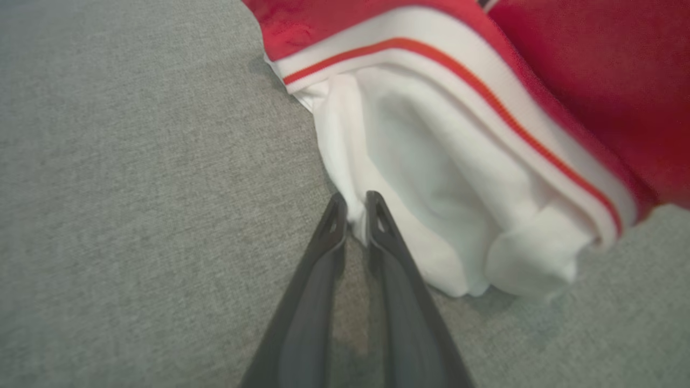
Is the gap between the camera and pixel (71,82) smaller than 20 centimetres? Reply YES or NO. YES
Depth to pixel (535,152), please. 7.5 centimetres
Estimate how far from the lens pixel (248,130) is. 11.7 centimetres
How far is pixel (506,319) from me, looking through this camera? 8.9 centimetres
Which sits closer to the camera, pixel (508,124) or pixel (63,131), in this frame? pixel (508,124)
